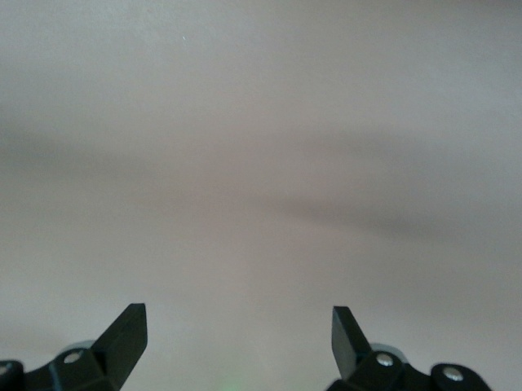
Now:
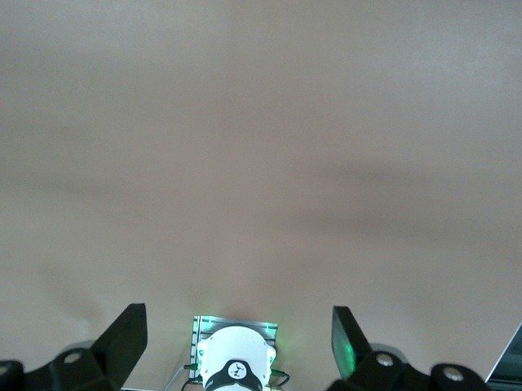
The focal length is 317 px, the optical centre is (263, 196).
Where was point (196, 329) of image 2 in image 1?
out of view
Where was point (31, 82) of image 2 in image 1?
[57, 168]
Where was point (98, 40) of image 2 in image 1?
[132, 129]
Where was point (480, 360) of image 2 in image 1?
out of view
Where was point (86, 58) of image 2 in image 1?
[118, 146]
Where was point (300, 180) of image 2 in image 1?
[347, 282]
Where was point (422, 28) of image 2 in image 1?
[508, 134]
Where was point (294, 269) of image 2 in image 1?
[329, 366]
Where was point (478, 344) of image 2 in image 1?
out of view
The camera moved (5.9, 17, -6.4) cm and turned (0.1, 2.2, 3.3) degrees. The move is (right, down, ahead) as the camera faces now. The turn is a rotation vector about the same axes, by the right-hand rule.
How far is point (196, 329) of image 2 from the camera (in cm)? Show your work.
Same point in image 1: out of view, so can't triangulate
Depth ≈ 73.7 cm
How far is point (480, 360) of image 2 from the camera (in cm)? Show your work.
Same point in image 1: out of view, so can't triangulate
Depth ≈ 79.3 cm
